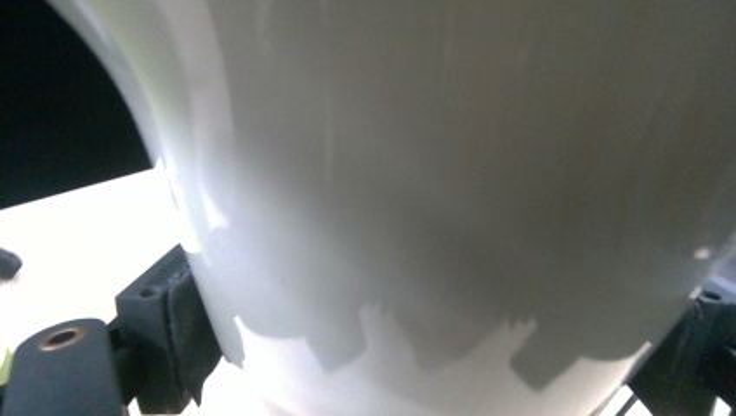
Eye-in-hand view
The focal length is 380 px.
The spot at pixel (684, 370) lies at roughly 6.6 cm from the camera.
The spot at pixel (176, 312) appears at a camera distance of 6.5 cm.
The real-world distance between the spot at pixel (77, 292) and the spot at pixel (684, 370) is approximately 38.9 cm.
